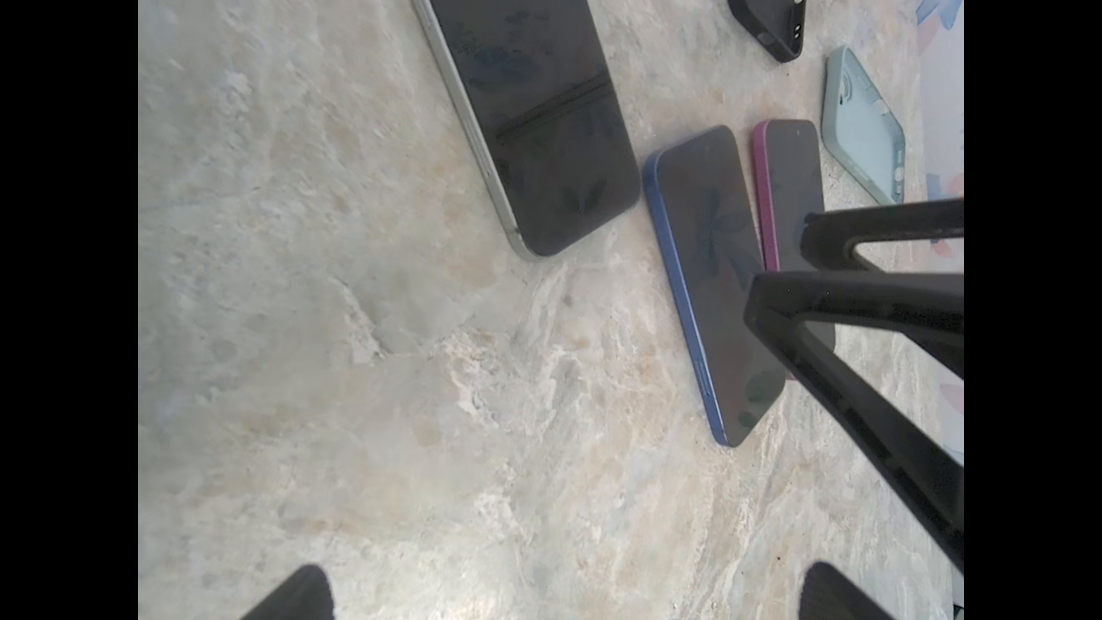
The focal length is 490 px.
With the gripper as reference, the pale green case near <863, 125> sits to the right.
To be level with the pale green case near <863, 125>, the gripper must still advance 338 mm.
